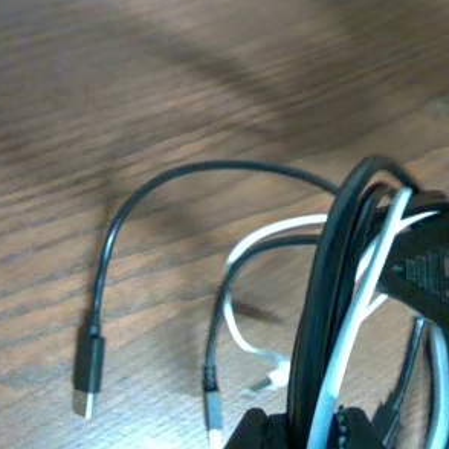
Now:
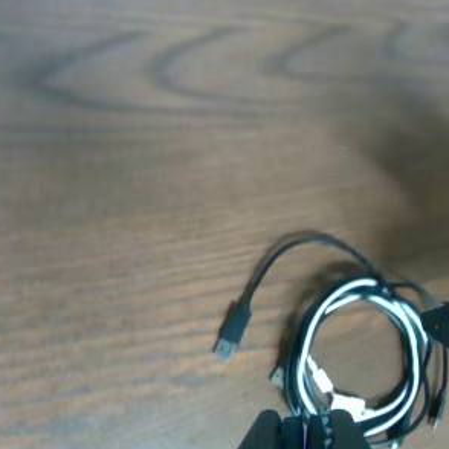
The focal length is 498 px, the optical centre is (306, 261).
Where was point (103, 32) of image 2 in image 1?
out of view
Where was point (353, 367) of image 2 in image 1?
[279, 311]
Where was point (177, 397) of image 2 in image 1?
[19, 403]
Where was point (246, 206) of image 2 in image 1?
[83, 103]
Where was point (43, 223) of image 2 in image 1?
out of view
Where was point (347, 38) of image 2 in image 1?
out of view
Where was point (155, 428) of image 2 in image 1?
out of view
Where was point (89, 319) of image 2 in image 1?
out of view
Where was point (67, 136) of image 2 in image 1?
out of view
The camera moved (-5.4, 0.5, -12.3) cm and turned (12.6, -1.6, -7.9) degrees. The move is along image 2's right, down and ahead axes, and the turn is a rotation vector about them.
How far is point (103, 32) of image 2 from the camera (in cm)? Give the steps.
Match in image 1: out of view, so can't triangulate
Depth by eye ≈ 39.0 cm
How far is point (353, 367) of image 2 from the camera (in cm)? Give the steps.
Match in image 1: (279, 311)
Lens distortion: small
With the camera's turn undone = (279, 311) rotated by (-12.6, 1.6, 7.9) degrees = (277, 422)
Disparity in x = 277 − 353 = -76 px
Pixels from centre = 277 − 306 = -29 px
Depth = (focal length × move right − pixels from centre × move ahead) ÷ disparity = (498 × (-5.4) − (-29) × (-12.3)) ÷ (-76) = (-2689.2 − 356.7) ÷ (-76) = -3045.9 ÷ (-76) = 40.1 cm
